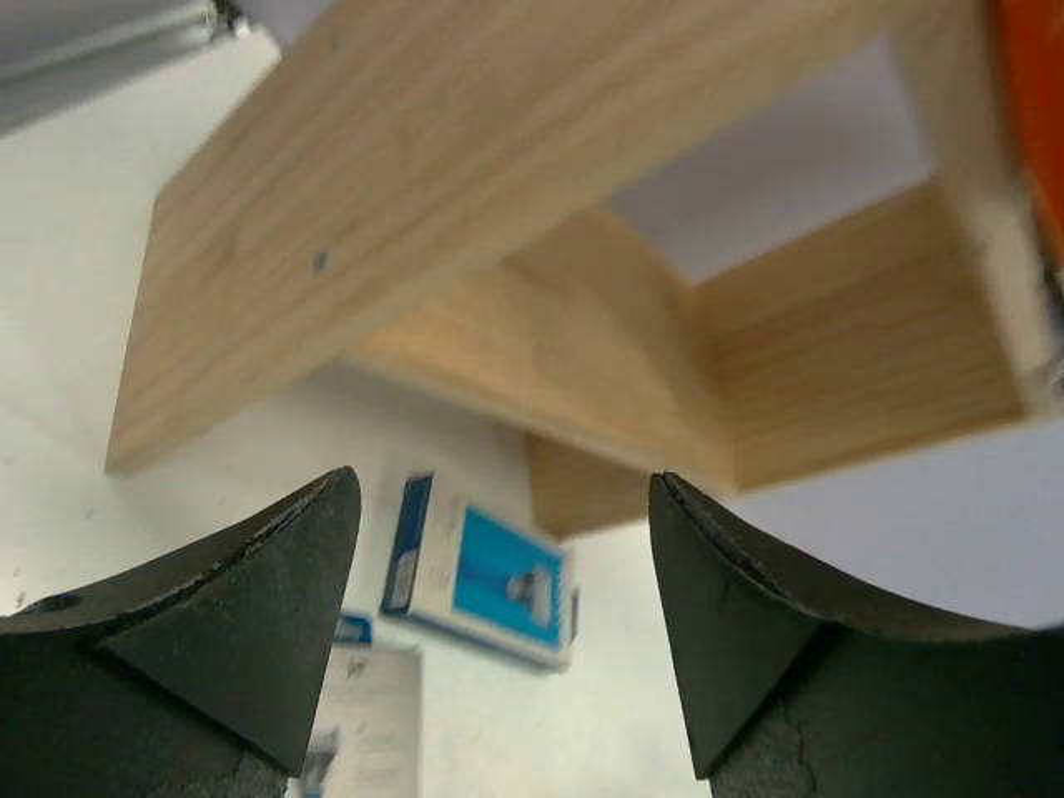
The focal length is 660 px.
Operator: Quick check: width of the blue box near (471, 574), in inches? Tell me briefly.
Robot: Around 4.2 in, I'd say.
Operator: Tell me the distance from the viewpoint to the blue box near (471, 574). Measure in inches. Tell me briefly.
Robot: Approximately 20.5 in.
